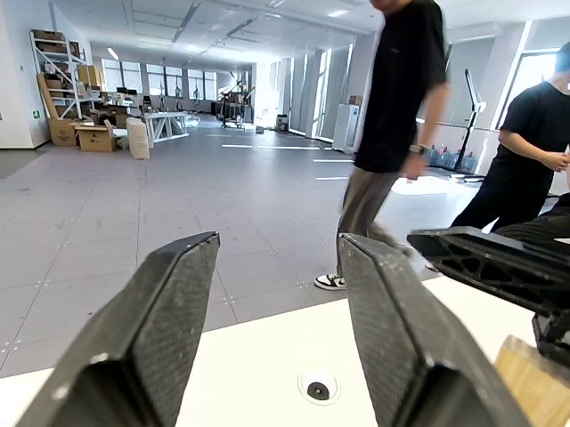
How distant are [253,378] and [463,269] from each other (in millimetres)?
323

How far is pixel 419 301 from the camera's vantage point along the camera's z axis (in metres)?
0.060

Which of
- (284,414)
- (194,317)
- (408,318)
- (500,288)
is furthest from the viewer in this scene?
(284,414)

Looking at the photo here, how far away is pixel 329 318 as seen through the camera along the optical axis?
48.9cm

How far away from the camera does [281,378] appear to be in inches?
14.79

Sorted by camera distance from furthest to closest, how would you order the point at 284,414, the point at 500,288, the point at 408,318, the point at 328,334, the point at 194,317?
the point at 328,334, the point at 284,414, the point at 500,288, the point at 194,317, the point at 408,318

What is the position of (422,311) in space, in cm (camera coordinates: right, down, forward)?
(2.9, 1.8, 5.8)

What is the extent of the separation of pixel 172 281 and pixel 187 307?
0.011 m

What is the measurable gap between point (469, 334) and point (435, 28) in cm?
143.1

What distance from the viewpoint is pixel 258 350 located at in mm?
414

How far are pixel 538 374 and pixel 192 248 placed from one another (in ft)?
0.624

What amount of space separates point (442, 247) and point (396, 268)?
10.5 cm

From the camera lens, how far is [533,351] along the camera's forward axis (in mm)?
150

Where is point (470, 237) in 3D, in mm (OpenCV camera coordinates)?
(100, 5, 145)

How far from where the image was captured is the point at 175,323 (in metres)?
0.067

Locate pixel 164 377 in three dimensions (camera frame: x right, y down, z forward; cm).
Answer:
(-2.7, 3.4, 6.1)

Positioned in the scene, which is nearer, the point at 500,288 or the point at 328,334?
the point at 500,288

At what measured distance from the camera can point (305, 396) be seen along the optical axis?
1.167ft

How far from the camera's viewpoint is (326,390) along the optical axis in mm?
365

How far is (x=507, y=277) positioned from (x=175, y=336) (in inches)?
6.02

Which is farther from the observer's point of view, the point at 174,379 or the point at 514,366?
the point at 514,366

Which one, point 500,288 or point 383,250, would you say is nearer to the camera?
point 383,250

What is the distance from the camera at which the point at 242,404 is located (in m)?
0.340
